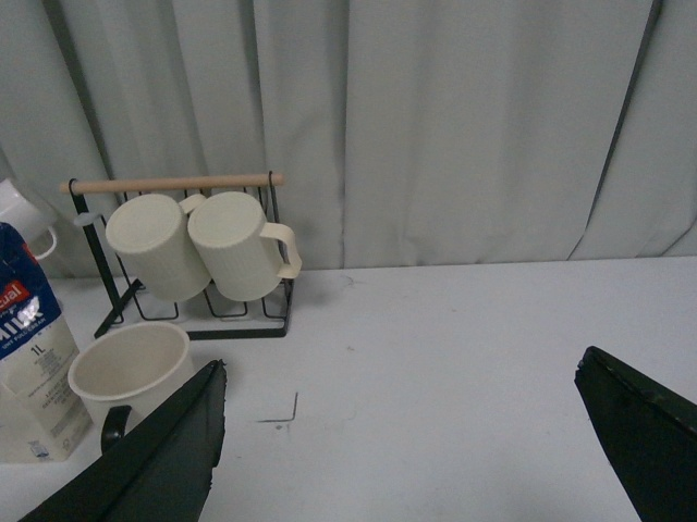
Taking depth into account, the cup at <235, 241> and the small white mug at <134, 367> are 15.5cm apart.
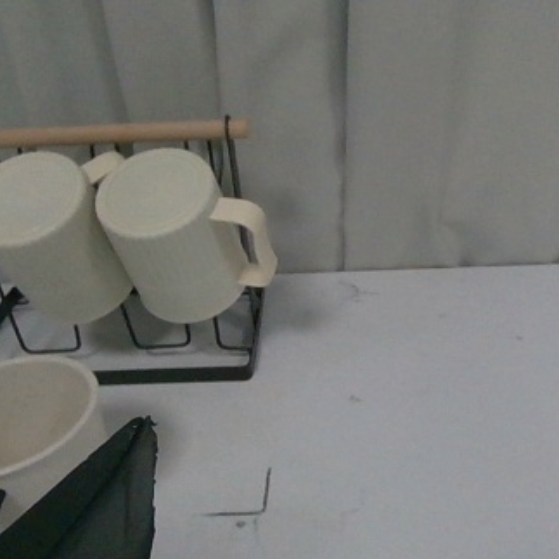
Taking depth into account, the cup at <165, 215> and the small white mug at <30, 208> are 8.3cm apart.
